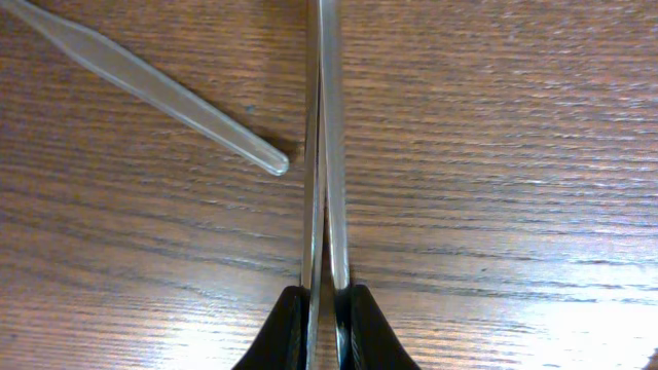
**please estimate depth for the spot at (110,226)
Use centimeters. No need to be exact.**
11

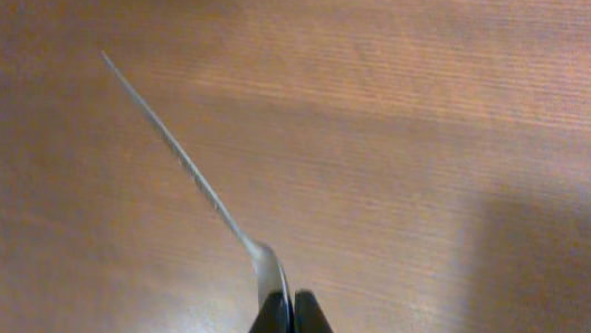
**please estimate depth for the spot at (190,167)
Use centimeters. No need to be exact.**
22

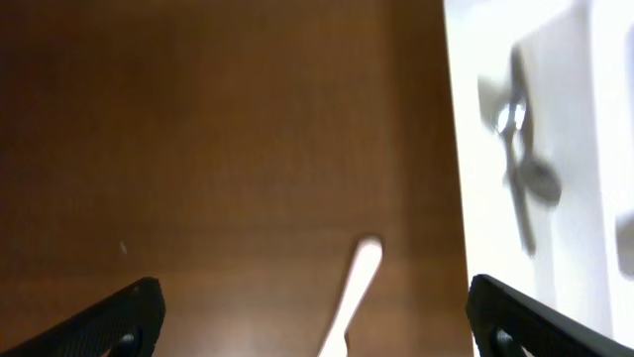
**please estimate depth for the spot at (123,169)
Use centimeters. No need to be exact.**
35

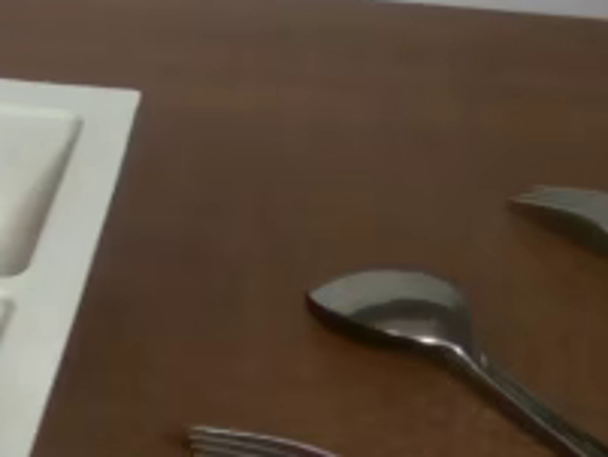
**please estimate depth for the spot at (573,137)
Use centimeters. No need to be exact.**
50

